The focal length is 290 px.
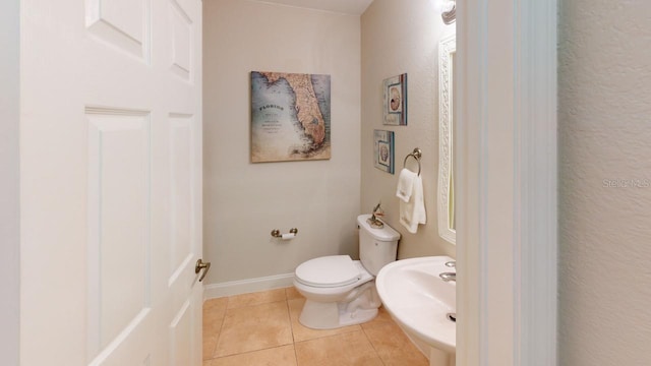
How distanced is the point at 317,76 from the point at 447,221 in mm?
1673

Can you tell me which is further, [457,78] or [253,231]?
[253,231]

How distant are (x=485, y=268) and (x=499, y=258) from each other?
0.03 m

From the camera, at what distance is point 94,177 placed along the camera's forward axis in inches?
22.0

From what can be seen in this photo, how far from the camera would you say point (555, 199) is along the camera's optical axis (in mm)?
406

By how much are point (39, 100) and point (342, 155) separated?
7.75 feet

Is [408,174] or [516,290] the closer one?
[516,290]

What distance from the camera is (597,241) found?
1.22 ft

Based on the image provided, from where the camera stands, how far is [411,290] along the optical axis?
1.33m

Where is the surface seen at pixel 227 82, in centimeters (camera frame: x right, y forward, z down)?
(-80, 240, -82)

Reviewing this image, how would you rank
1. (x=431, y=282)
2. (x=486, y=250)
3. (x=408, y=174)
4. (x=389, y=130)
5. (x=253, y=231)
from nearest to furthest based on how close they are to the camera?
1. (x=486, y=250)
2. (x=431, y=282)
3. (x=408, y=174)
4. (x=389, y=130)
5. (x=253, y=231)

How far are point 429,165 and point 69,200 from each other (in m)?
1.55

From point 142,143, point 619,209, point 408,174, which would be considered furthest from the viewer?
point 408,174

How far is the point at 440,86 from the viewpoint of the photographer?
1515mm

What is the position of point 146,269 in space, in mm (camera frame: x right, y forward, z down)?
(-460, 759, 224)

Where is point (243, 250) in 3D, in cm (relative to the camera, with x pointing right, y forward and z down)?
(-71, 255, 59)

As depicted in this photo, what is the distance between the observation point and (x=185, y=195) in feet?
3.46

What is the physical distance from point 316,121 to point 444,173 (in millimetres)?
1349

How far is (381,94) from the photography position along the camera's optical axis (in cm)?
225

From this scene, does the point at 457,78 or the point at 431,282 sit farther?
the point at 431,282

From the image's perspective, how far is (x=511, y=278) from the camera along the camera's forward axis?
0.40 m

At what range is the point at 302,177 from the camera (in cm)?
263

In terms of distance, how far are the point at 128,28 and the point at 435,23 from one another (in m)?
1.45
